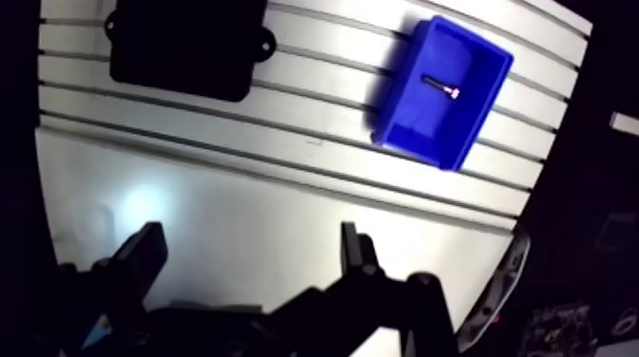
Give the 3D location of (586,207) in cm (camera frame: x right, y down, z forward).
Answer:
(139.4, 9.8, 149.8)

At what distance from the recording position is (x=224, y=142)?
47.9 cm

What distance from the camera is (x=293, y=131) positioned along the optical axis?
1.540ft

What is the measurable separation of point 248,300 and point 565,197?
1.609 m

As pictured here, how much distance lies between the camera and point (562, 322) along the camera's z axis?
1.719 m

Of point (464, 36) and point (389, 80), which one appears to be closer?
point (464, 36)

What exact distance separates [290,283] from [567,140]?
1458 mm

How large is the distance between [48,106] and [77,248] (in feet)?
0.887

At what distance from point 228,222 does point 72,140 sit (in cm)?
28.6

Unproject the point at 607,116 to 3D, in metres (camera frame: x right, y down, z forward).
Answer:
(1.370, -0.340, 1.283)

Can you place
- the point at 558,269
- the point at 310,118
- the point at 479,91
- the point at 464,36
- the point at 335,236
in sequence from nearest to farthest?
the point at 464,36 → the point at 479,91 → the point at 310,118 → the point at 335,236 → the point at 558,269

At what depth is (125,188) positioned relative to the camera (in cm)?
51.0

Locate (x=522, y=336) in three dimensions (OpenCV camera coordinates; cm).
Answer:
(124.3, 89.2, 180.2)

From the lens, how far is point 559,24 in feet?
1.235

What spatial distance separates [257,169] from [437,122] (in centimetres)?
25.0

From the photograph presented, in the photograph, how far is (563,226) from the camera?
1550 millimetres

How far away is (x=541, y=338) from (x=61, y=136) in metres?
2.395

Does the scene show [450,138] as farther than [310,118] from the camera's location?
No

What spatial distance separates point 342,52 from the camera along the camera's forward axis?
0.417 meters

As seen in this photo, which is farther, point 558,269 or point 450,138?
point 558,269

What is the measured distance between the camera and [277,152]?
0.481 metres

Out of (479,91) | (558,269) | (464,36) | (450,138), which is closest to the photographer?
(464,36)

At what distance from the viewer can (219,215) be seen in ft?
1.707
